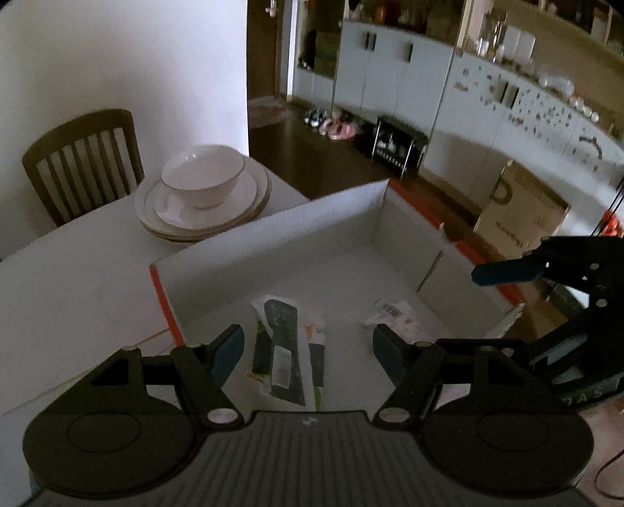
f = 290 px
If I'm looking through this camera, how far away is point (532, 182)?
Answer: 119.1 centimeters
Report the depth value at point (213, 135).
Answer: 114.4 centimeters
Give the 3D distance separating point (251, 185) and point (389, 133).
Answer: 176.3 centimeters
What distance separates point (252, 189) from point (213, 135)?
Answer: 91.2 centimeters
